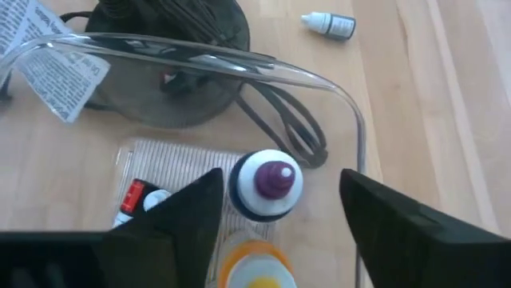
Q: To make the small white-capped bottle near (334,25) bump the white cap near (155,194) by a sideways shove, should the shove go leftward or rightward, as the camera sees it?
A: leftward
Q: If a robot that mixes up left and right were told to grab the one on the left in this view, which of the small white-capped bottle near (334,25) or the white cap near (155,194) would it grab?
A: the small white-capped bottle
